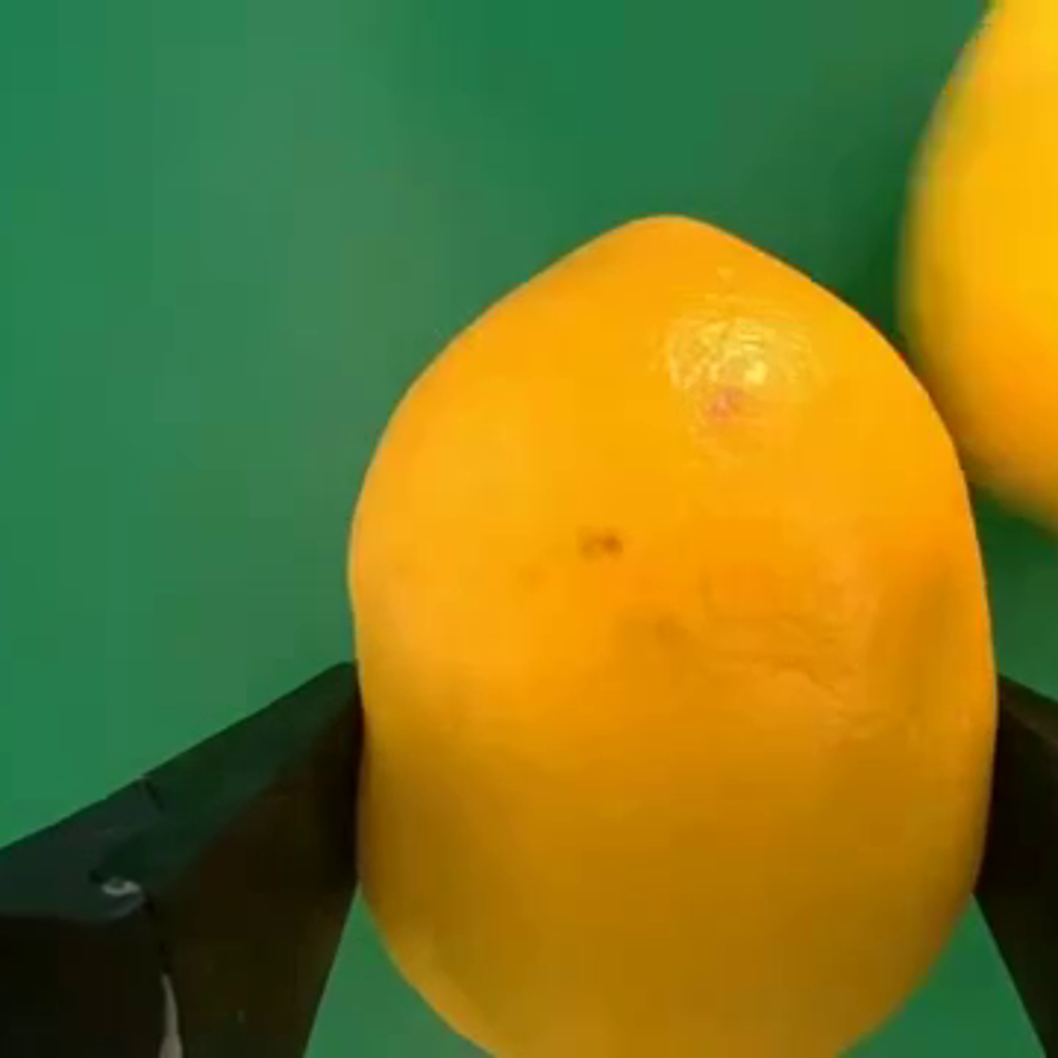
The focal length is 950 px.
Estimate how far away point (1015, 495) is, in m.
0.104
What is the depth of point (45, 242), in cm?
13.9
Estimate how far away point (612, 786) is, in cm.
7.8
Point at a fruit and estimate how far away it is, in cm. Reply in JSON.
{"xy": [665, 562], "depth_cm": 7.7}
